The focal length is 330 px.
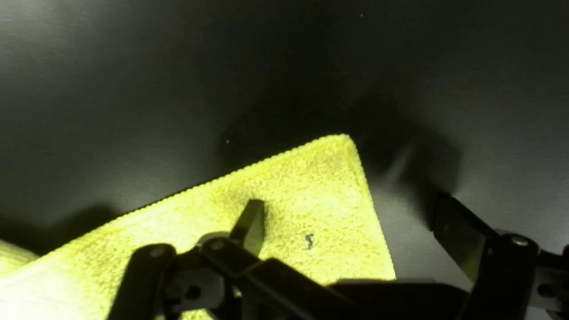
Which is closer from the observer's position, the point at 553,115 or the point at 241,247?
the point at 241,247

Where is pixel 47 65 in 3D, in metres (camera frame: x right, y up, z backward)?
(-0.095, 0.039, -0.131)

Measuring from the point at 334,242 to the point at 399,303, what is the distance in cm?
7.3

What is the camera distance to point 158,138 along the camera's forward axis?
0.468ft

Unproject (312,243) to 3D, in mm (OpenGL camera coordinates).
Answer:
(13, -40, -159)

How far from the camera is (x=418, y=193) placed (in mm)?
156

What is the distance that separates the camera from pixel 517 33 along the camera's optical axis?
0.427ft

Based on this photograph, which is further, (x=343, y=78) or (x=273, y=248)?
(x=273, y=248)

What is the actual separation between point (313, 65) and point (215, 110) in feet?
0.148

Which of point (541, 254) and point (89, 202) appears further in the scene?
point (89, 202)

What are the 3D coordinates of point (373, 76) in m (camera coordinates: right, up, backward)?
(0.036, 0.035, -0.135)

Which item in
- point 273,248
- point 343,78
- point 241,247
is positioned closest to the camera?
point 241,247

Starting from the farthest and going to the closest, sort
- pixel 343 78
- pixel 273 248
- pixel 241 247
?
pixel 273 248 > pixel 343 78 > pixel 241 247

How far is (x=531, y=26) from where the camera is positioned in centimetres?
12.9

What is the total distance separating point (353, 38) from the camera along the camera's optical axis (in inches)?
5.10

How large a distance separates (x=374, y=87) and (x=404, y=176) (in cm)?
4.5

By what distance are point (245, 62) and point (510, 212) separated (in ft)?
0.477

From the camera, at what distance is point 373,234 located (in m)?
0.159

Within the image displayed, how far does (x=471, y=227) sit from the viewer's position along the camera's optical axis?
12.8 cm

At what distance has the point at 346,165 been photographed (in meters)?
0.147

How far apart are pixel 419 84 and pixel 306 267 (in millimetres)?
101

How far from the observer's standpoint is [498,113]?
142 millimetres

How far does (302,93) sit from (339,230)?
6.8 cm
